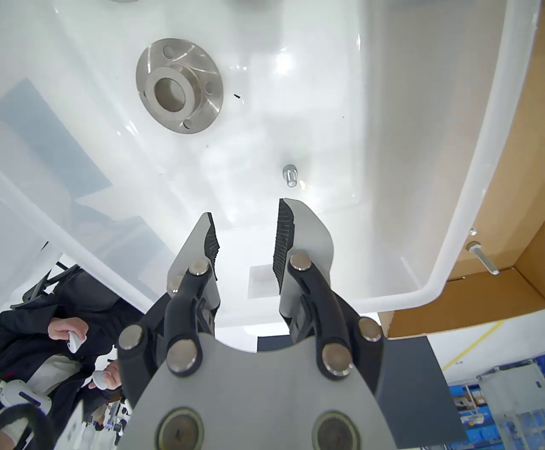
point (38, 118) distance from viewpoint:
6 inches.
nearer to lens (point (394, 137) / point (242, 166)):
Point (394, 137).
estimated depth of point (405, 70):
4 inches.
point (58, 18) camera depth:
4 inches.
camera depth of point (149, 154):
7 inches.
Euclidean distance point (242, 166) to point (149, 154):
3 inches.
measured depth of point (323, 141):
6 inches.
